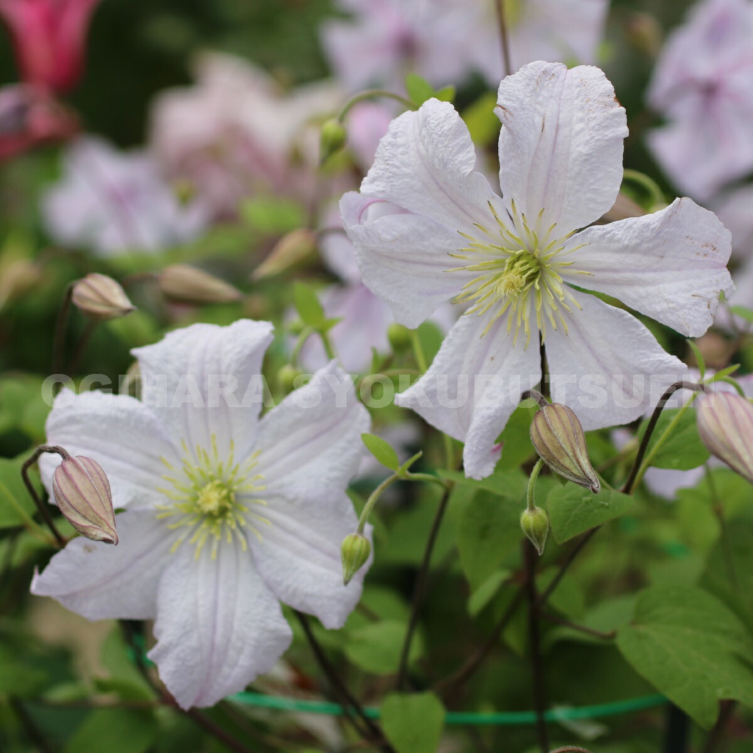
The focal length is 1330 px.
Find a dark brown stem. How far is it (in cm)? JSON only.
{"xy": [421, 587], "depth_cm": 30.4}
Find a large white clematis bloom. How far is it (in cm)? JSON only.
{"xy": [530, 257], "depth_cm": 28.1}
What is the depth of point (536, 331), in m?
0.28
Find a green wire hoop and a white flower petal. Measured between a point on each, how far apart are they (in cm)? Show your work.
Green wire hoop: pixel (459, 716), depth: about 33.5 cm
White flower petal: pixel (560, 144), depth: about 26.1 cm
Difference in the image plane: about 13.2 cm
Depth difference = 33.5 - 26.1 = 7.4 cm
Distance = sqrt(difference in the image plane^2 + depth difference^2) = sqrt(13.2^2 + 7.4^2) = 15.1 cm
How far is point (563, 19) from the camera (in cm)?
45.3
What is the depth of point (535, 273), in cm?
28.2
